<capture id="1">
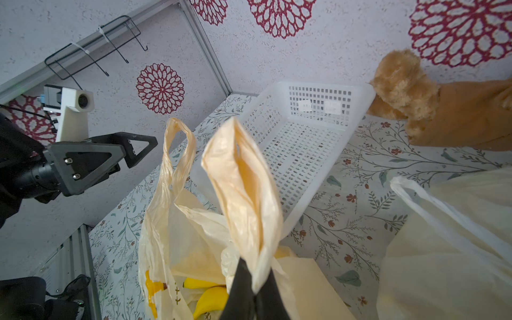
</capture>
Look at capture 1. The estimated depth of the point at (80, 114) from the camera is twenty-three centimetres.
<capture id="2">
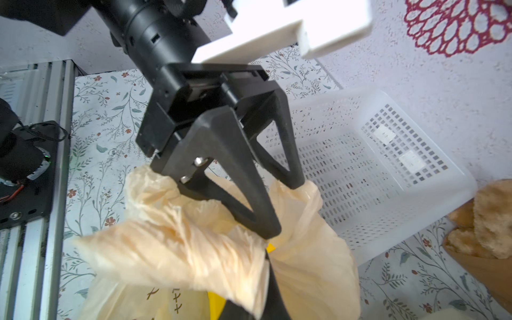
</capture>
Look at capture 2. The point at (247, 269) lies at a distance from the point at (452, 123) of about fifty-four centimetres.
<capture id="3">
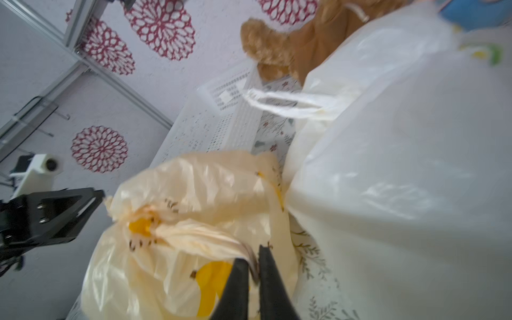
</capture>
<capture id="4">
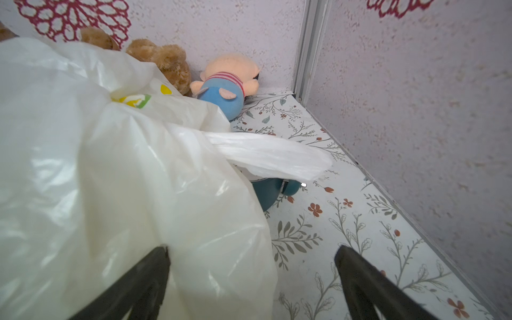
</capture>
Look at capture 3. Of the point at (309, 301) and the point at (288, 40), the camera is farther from the point at (288, 40).
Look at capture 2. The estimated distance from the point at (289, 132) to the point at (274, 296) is eleven centimetres.
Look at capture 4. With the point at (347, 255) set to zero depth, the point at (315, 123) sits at twenty-seven centimetres.
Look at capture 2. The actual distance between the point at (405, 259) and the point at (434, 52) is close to forty centimetres.
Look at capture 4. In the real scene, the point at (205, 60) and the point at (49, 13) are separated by twenty-seven centimetres, point to point.
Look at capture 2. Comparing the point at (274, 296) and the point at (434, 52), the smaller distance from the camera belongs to the point at (274, 296).
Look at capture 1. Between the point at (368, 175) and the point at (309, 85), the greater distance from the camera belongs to the point at (309, 85).
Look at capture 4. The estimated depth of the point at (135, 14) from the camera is thirty-five centimetres.
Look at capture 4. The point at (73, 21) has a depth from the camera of thirty-three centimetres.
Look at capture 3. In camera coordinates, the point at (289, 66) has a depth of thirty-nine centimetres.
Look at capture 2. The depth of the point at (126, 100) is forty-four centimetres.
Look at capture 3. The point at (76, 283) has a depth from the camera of sixty centimetres.
